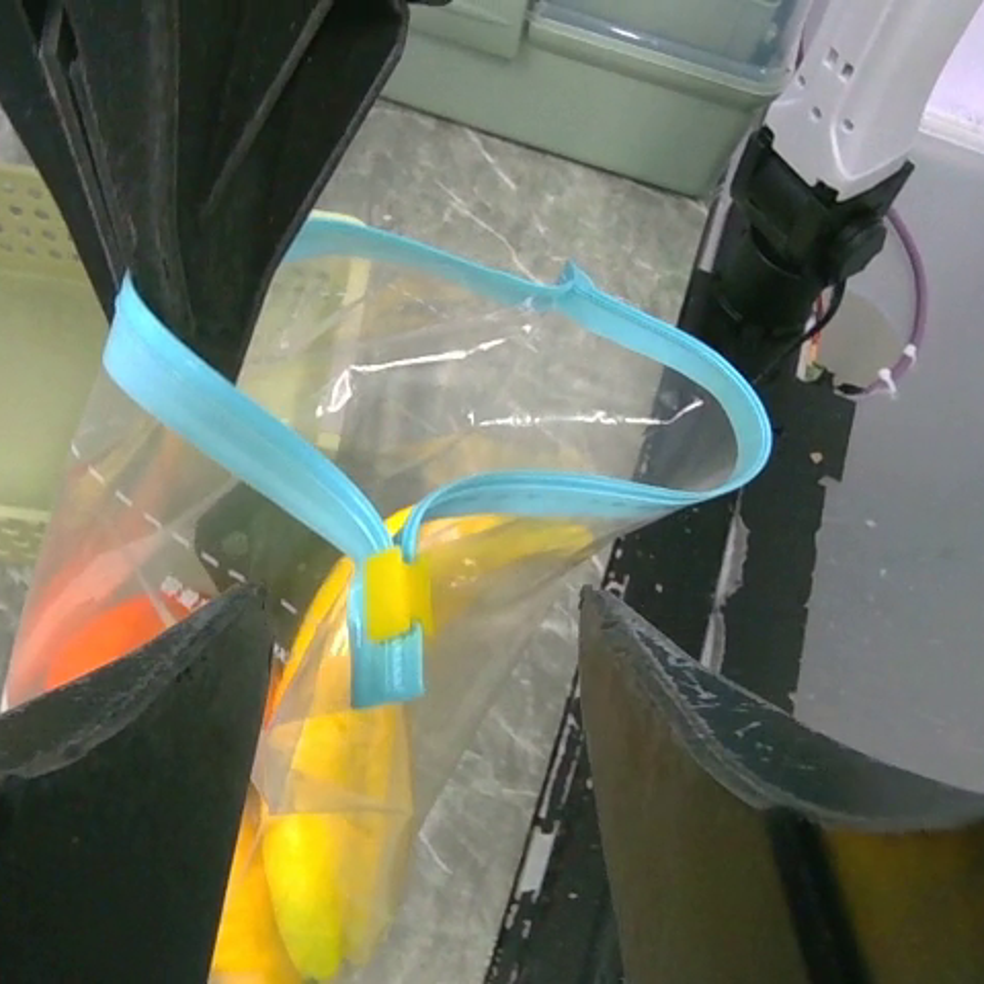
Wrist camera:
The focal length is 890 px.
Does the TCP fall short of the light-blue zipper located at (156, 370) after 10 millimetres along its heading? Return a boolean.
True
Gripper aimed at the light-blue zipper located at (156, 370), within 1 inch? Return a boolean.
False
